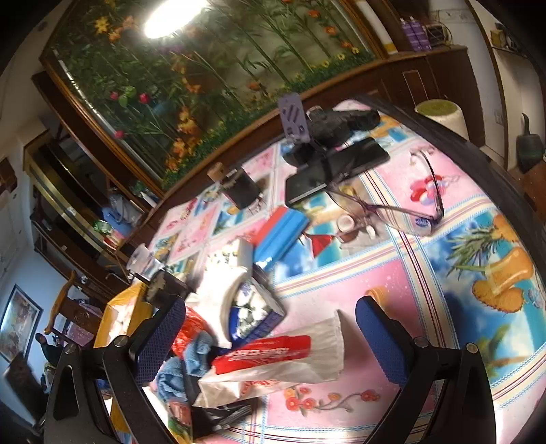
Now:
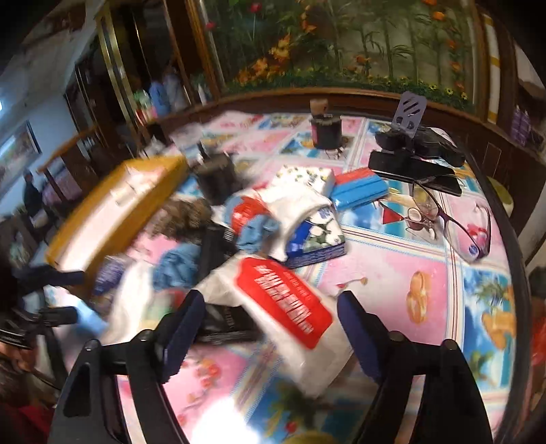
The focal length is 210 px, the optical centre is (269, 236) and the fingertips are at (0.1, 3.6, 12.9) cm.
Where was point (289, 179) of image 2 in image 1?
[214, 267]
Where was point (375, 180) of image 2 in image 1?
[290, 215]
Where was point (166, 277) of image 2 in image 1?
[168, 393]
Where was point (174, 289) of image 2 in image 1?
[178, 400]
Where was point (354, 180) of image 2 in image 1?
[271, 229]
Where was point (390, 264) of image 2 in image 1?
[334, 300]
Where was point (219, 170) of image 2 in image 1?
[160, 290]
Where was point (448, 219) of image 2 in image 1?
[376, 207]
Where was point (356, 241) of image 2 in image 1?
[292, 295]
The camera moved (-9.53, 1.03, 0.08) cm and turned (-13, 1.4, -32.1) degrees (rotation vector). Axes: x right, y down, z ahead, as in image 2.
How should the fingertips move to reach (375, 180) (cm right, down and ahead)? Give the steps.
In image 1: (290, 215)
Lens distortion: too large to triangulate
Depth: about 24.4 cm
Right of the camera: about 13.9 cm
Down from the camera: about -7.3 cm
Offset = (right, down, depth) - fingertips = (13.9, -7.3, 24.4) - (0.1, 3.6, 12.9) = (13.8, -10.9, 11.5) cm
Is that point where the fingertips would close? no
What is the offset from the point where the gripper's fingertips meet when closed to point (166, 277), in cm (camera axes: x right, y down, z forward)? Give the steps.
In image 1: (168, 393)
Lens distortion: too large to triangulate
Depth: about 18.2 cm
Right of the camera: about -9.9 cm
Down from the camera: about 4.0 cm
Offset = (right, down, depth) - fingertips = (-9.9, 4.0, 18.2) - (0.1, 3.6, 12.9) = (-10.0, 0.4, 5.3) cm
Is that point where the fingertips would close? no
